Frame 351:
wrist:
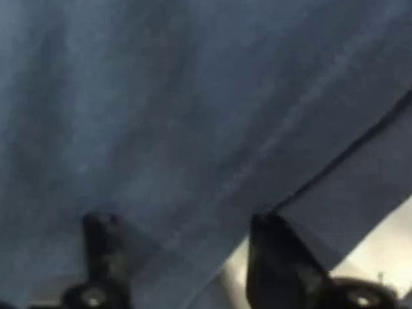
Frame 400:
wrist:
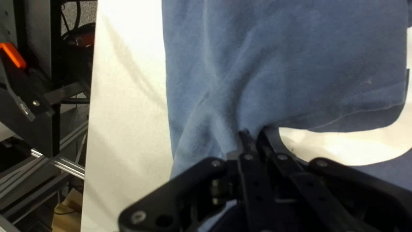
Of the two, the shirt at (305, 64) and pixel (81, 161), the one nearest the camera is the shirt at (305, 64).
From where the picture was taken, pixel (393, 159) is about 7.1 inches away.
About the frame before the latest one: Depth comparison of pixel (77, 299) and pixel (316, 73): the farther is pixel (316, 73).
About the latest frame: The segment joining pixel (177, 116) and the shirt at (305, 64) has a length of 4.8 inches.
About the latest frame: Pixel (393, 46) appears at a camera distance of 6.1 inches.
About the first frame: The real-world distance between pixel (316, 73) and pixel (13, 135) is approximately 2.8 inches.
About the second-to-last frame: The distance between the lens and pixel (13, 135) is 6.9 inches.
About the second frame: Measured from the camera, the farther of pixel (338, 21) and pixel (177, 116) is pixel (177, 116).
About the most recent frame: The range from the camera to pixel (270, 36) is 6.9 inches.
